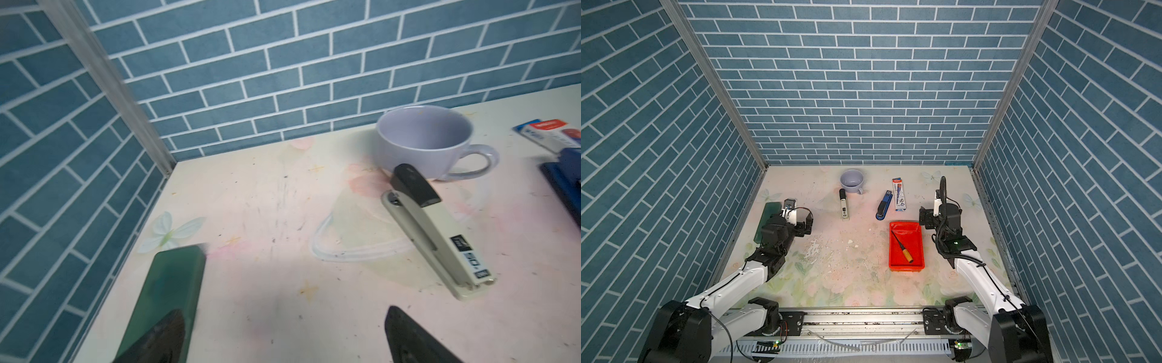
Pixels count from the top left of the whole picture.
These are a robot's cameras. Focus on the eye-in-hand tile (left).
Give me the in-plane correction for aiming the gripper at the lilac mug at (x=425, y=142). I need it in mm.
236 millimetres to the right; 8 millimetres up.
How far must the jaws travel forward to reach the level of the beige stapler at (x=440, y=235) (mm)?
Around 113 millimetres.
How far must the fingertips go to be at the dark green case at (x=176, y=276) (mm)?
Around 233 millimetres.
Give me the side offset to the beige stapler at (x=440, y=235), measured from the fingertips. I need it in mm.
169 millimetres to the right.
